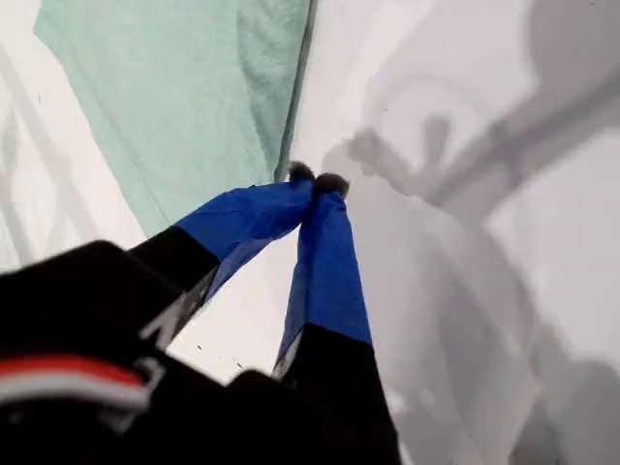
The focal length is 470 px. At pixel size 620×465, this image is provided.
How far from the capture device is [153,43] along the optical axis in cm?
26.9

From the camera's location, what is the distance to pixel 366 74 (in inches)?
6.87

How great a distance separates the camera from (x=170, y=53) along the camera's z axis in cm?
25.8

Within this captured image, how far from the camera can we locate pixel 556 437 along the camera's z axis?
153mm

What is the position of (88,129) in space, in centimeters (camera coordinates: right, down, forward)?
(-16.7, -7.9, 36.6)

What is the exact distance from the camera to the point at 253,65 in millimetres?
209

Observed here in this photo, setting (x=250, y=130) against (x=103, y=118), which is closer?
(x=250, y=130)

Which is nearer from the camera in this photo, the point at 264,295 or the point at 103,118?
the point at 264,295

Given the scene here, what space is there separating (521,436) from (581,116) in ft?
0.343

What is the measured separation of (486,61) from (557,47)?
0.020 metres

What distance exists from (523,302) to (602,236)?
31 millimetres

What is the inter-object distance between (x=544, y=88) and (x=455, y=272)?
65 millimetres

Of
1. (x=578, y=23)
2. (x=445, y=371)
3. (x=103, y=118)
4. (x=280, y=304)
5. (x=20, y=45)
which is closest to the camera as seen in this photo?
(x=578, y=23)

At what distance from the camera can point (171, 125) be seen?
270 mm

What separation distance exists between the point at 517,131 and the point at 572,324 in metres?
0.060

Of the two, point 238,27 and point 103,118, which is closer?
point 238,27

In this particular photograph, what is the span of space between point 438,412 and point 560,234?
0.273 ft

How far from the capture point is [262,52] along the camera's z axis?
0.668 ft

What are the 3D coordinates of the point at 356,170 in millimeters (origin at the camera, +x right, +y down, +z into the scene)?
(20, -24, 186)

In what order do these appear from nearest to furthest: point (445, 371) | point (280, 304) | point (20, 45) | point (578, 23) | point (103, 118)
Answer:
1. point (578, 23)
2. point (445, 371)
3. point (280, 304)
4. point (103, 118)
5. point (20, 45)

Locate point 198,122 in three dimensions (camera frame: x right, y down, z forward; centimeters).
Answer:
(-5.7, -5.8, 25.0)

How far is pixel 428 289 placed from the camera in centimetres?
17.5

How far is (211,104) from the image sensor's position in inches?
9.39
